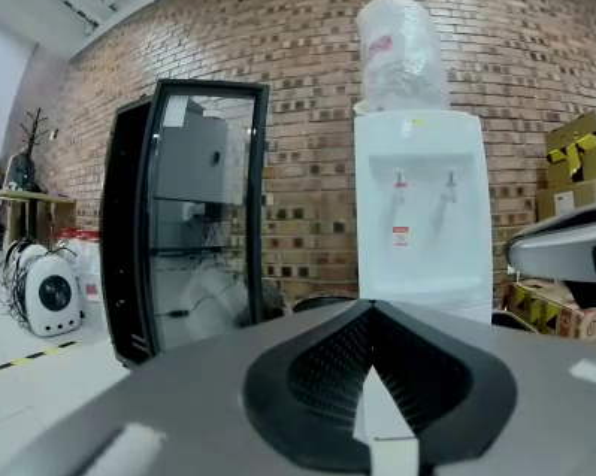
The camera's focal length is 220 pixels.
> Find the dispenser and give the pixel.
(411, 211)
